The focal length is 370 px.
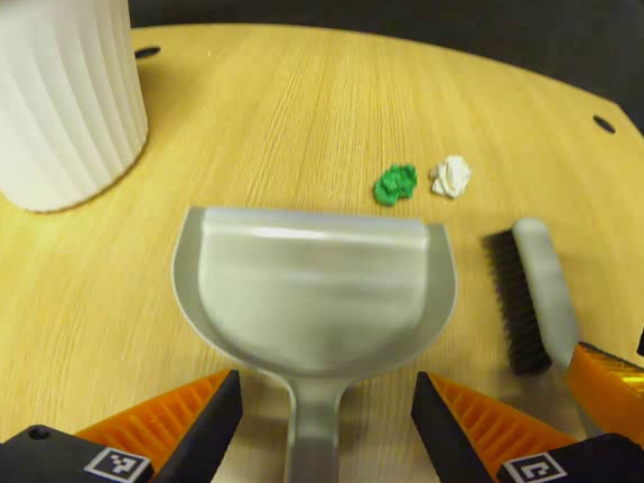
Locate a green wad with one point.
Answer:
(395, 184)

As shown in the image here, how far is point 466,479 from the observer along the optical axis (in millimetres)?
76

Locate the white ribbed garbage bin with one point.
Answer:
(38, 86)

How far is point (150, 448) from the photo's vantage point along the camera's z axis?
8.1cm

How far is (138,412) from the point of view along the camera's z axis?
99 millimetres

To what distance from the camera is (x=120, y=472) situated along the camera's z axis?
6.1 centimetres

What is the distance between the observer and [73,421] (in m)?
0.157

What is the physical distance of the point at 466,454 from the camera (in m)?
0.083

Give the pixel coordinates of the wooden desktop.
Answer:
(55, 316)

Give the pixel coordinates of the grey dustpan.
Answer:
(315,288)

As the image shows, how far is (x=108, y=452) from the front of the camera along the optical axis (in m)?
0.069

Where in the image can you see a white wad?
(451, 176)

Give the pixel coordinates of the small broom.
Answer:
[534, 294]
